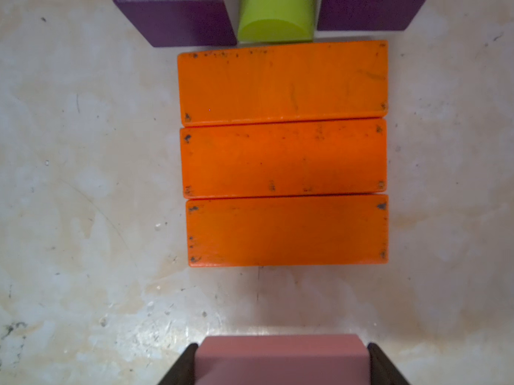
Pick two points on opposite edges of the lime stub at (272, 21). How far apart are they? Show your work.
Physical size ≈ 3.4 cm
Opposite edges: (239, 21), (314, 21)
Size in the image = 314 - 239 = 75 px
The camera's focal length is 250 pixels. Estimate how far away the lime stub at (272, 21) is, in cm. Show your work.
Depth = focal length · physical size / size in the image = 250 · 3.4 / 75 = 11.3 cm
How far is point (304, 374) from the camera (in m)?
0.082
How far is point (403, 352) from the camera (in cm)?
12.9
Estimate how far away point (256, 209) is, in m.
0.114
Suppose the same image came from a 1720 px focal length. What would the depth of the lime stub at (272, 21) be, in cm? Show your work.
Depth = focal length · physical size / size in the image = 1720 · 3.4 / 75 = 78.0 cm
